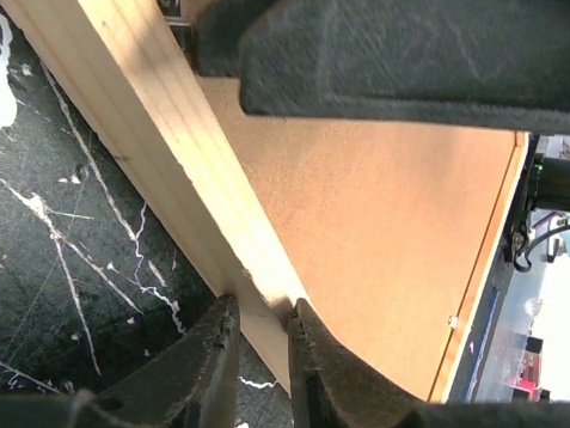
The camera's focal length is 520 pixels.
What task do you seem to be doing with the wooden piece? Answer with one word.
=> Gripping
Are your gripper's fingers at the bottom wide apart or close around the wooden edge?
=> They are close around the wooden edge.
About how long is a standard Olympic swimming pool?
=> A standard Olympic swimming pool is 50 metres long.
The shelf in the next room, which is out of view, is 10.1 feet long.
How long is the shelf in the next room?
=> 10.1 feet
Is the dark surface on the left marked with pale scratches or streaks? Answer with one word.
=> Yes
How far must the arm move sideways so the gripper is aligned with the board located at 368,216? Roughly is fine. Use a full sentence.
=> The lateral offset of the board located at 368,216 from the gripper fingertips is 4 cm right.
